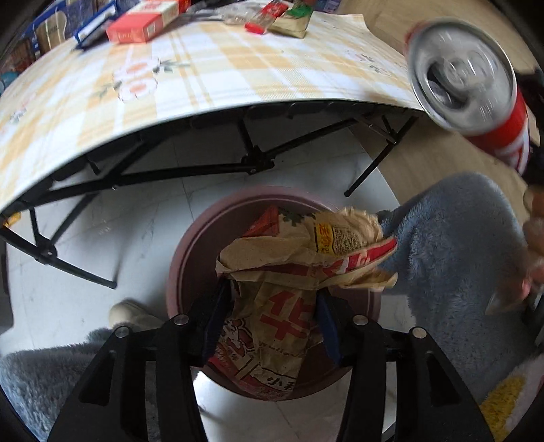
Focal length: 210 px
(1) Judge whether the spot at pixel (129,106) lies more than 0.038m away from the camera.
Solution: yes
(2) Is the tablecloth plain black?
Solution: No, the tablecloth is light-coloured with a checked and floral pattern.
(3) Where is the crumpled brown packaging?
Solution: The crumpled brown packaging is in the round maroon bin on the floor.
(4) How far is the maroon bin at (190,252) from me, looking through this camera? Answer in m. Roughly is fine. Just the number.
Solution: 0.21
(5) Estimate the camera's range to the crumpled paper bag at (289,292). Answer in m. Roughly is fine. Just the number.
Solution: 0.10
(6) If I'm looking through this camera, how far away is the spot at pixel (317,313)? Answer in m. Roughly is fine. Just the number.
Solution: 0.10
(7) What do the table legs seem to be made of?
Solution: Black metal
